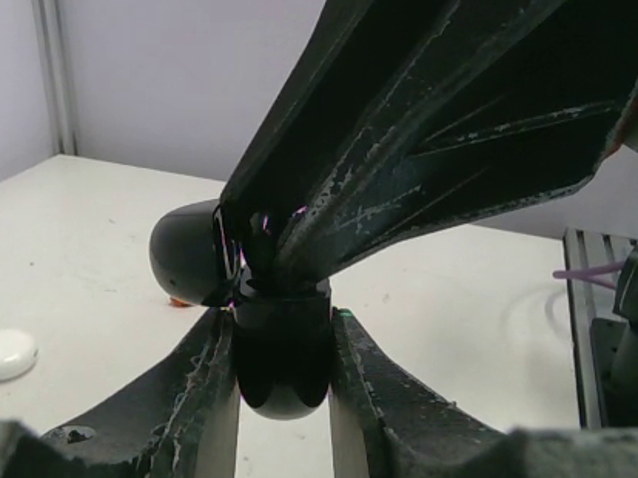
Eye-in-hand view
Given the surface at (196, 117) and the surface at (322, 187), return the one farther from the camera.
Answer:
The surface at (196, 117)
depth from camera for the surface at (308, 191)
Give it in cm. Round it.
Answer:
Roughly 12 cm
The surface at (214, 386) to the surface at (415, 125), how far? Give it in cm. Round it.
Answer:
Roughly 6 cm
checking depth order, the surface at (214, 386) or the surface at (227, 47) nearer the camera?
Answer:
The surface at (214, 386)
The surface at (308, 191) to the surface at (227, 47), how far? Give it in cm. Round it.
Answer:
Roughly 71 cm
Depth to the surface at (415, 125), please. Give it in cm. Round it.
Answer:
Roughly 11 cm
